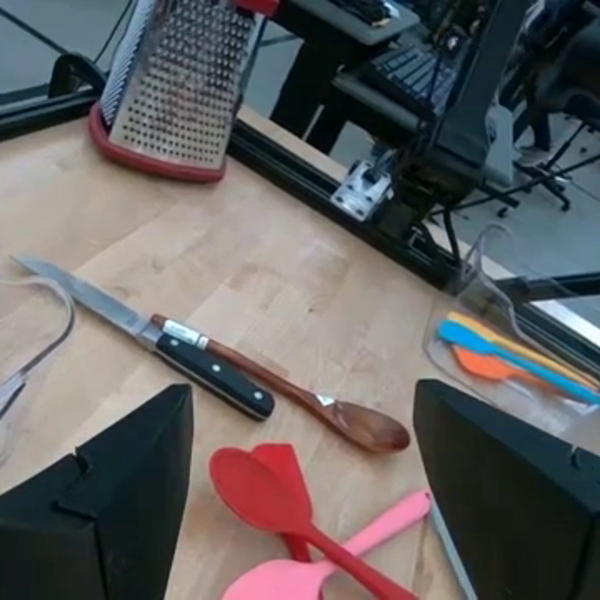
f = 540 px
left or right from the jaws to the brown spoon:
right
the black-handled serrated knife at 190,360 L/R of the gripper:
left
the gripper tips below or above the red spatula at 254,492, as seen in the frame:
above
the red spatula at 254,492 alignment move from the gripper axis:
0.8 cm to the left, 15.8 cm down
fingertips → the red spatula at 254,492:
22.9 cm
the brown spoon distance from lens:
42.5 cm
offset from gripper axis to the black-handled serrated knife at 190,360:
5.4 cm to the left, 11.6 cm down
